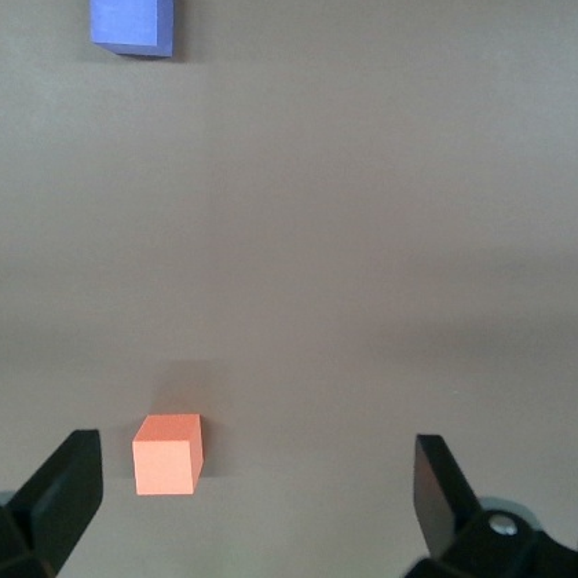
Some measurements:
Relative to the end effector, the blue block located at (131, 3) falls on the left.
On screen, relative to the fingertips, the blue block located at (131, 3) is higher.
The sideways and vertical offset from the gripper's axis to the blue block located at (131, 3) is 0.133 m to the left and 0.240 m up.
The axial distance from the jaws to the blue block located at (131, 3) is 0.334 m.
